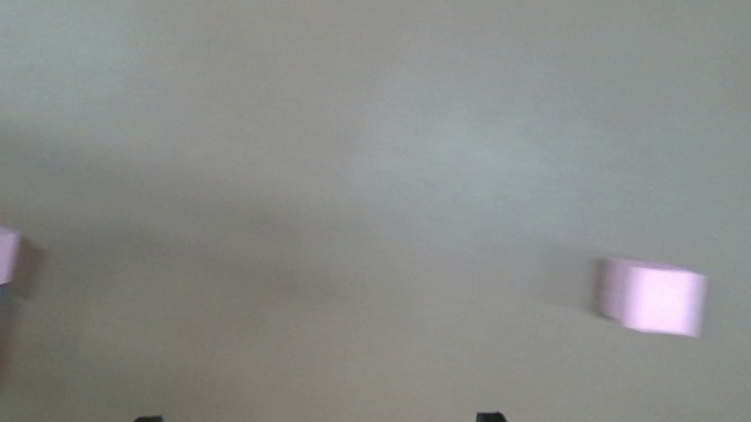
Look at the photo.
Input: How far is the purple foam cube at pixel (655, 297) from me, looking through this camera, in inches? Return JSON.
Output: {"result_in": 20.7}
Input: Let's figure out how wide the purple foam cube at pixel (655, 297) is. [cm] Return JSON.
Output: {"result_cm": 6.9}
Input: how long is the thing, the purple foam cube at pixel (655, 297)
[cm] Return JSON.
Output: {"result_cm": 11.0}
